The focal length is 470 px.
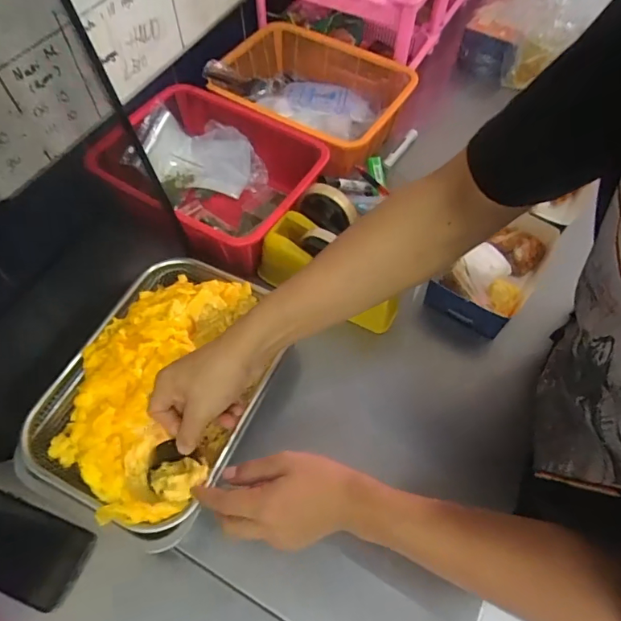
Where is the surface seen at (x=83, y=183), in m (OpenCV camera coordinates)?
(-0.315, -0.177, 0.657)

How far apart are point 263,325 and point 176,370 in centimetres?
9.6

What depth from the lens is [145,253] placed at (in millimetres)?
768

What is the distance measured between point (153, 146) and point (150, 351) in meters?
0.393

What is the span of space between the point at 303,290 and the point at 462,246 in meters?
0.148

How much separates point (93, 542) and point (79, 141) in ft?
1.649

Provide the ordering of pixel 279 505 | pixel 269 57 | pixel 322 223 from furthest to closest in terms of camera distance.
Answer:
1. pixel 269 57
2. pixel 322 223
3. pixel 279 505

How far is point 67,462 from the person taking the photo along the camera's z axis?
51.1cm

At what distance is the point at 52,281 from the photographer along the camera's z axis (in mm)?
691

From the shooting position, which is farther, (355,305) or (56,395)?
(56,395)

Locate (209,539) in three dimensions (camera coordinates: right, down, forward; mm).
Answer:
(-115, 260, 539)

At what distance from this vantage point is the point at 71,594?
492mm

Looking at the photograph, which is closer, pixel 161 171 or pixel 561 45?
pixel 161 171

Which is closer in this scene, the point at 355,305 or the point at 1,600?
the point at 355,305

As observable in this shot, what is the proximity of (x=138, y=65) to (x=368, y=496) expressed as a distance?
0.648 meters

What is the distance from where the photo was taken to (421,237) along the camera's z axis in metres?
0.418

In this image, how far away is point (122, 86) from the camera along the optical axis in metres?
0.673

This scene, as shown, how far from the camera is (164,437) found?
51.2 centimetres

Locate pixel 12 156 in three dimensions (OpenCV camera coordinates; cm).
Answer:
(-35.7, -18.4, 56.7)

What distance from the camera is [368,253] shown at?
1.386ft

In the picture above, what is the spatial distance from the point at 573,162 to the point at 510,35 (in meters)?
0.712

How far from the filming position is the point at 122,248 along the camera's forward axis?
0.737m

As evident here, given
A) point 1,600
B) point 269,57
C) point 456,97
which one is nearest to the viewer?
point 1,600
